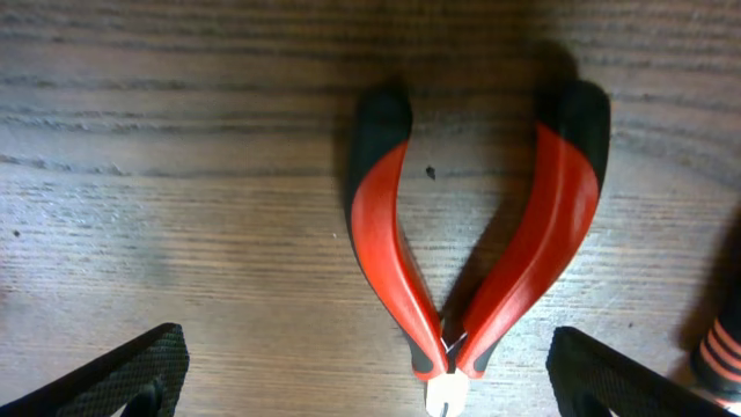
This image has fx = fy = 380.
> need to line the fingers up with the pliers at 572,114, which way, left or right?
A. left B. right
B.
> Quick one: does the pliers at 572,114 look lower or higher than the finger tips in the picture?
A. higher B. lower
A.
